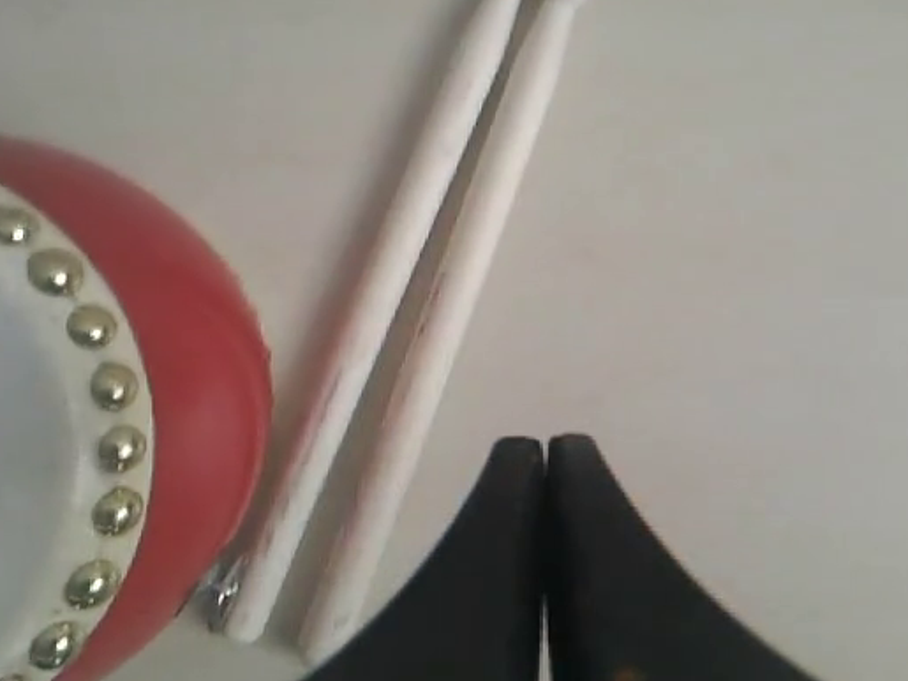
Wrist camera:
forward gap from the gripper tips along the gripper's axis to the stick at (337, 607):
4.7 inches.
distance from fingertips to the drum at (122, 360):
4.7 inches.
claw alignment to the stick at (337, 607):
Left by 2.5 inches and down by 4.9 inches.
